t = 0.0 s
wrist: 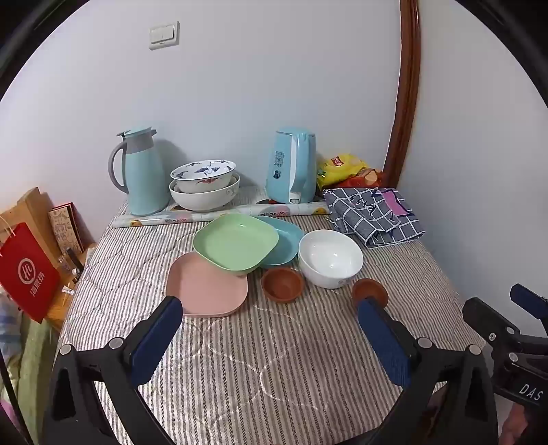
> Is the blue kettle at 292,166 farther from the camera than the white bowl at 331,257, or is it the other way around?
blue kettle
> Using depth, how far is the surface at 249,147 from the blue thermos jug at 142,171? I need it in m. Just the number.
0.329
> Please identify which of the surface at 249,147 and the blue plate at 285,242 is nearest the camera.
blue plate at 285,242
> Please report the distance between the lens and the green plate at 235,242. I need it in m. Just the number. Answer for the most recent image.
0.410
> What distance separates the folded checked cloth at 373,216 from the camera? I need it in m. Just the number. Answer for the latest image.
0.513
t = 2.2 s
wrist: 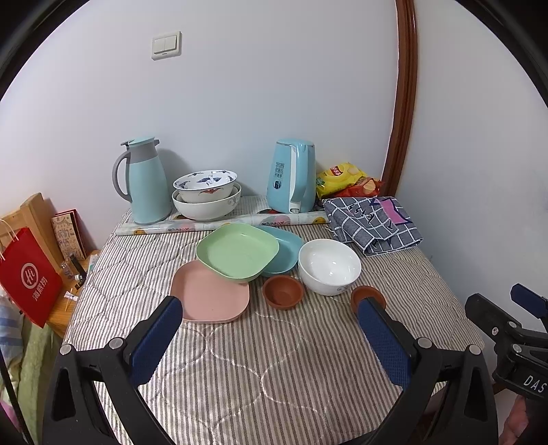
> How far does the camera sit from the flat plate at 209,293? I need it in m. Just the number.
0.371
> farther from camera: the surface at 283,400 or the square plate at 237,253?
square plate at 237,253
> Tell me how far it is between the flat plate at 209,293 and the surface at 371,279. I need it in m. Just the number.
0.339
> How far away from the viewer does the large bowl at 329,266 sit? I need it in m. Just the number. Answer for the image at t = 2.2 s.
0.423
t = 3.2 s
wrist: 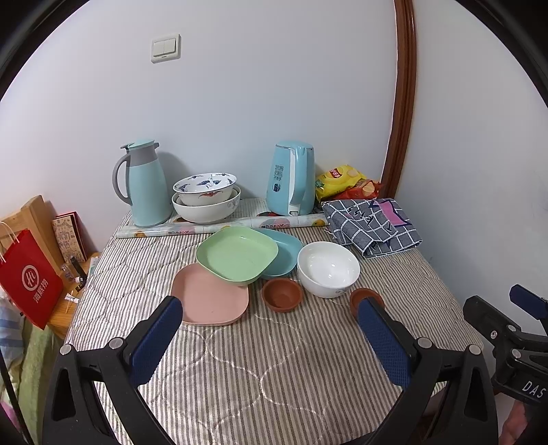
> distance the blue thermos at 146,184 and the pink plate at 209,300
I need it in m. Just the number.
0.360
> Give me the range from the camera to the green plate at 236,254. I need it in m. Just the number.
0.426
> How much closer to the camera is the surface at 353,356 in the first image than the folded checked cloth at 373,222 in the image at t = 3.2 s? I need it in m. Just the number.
0.265
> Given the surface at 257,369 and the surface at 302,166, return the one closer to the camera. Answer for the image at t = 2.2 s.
surface at 257,369
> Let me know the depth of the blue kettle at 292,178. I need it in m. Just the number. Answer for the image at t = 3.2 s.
0.528
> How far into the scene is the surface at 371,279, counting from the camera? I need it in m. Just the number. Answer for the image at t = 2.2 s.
0.422
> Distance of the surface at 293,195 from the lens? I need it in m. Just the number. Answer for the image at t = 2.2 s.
0.523
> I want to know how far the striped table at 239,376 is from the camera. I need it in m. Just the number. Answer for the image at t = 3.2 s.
0.261
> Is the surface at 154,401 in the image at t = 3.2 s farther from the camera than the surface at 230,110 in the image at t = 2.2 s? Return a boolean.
false
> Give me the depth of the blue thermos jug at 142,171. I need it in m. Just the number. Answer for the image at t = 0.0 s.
0.454
